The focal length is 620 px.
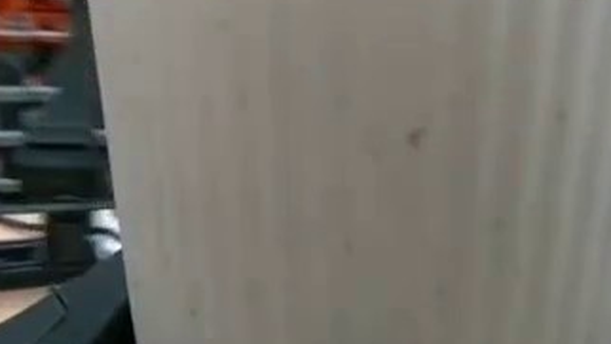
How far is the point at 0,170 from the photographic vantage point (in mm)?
2089

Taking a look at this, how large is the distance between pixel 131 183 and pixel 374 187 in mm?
26

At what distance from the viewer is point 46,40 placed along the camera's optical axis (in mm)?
2047

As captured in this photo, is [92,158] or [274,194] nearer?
[274,194]

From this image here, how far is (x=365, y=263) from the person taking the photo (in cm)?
5.3

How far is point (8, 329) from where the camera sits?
0.066 metres

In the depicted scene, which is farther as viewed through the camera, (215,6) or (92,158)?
(92,158)

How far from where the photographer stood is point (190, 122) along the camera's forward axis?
5.4 centimetres

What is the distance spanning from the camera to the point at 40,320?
0.224 feet

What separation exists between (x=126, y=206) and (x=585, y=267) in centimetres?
4.5

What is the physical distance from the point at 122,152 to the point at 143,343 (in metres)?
0.023

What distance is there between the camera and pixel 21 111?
6.780 ft

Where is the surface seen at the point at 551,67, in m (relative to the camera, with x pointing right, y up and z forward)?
(0.019, 0.008, 0.048)

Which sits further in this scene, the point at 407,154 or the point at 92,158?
the point at 92,158

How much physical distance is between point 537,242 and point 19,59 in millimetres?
2265

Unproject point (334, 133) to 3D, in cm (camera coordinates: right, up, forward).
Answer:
(0.2, 0.3, 5.0)

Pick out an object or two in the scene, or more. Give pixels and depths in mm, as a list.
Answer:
- beige cup (401, 116): 49 mm

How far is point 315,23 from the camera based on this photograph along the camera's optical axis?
47 millimetres
